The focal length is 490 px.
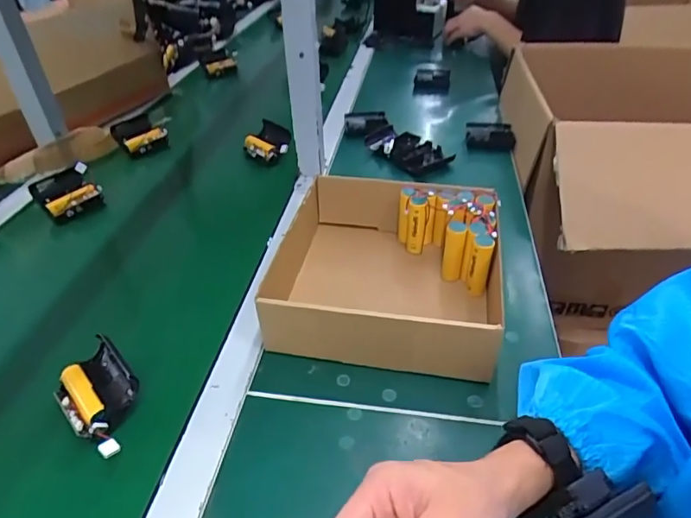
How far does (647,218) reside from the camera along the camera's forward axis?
0.61m

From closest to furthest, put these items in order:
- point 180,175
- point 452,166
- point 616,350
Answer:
point 616,350
point 452,166
point 180,175

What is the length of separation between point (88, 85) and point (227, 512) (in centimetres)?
111.3

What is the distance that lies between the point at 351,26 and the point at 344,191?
4.521 feet

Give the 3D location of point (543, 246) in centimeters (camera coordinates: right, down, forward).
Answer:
(32.4, -2.0, 80.1)

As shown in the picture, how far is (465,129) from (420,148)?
10.7cm

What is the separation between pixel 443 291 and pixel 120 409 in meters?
0.36

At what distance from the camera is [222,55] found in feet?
4.21

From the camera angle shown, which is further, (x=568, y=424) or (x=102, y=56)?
(x=102, y=56)

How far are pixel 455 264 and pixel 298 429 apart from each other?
25.2cm

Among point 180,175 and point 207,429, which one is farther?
point 180,175

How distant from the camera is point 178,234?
1276mm

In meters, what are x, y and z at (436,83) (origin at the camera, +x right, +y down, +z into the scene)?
(0.206, -0.399, 1.109)

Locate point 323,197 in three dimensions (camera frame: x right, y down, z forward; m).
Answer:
(-0.029, -0.081, 0.638)

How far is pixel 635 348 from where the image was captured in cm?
36.1

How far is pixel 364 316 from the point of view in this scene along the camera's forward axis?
43.8 centimetres

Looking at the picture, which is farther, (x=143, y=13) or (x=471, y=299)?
(x=143, y=13)

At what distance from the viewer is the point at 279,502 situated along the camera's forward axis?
38.6cm

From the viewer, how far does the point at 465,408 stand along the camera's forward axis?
44.3 cm

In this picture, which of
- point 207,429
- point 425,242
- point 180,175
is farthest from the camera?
point 180,175

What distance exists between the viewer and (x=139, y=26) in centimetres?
103.9

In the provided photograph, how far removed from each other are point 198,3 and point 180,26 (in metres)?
0.11

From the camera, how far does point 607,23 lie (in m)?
1.05
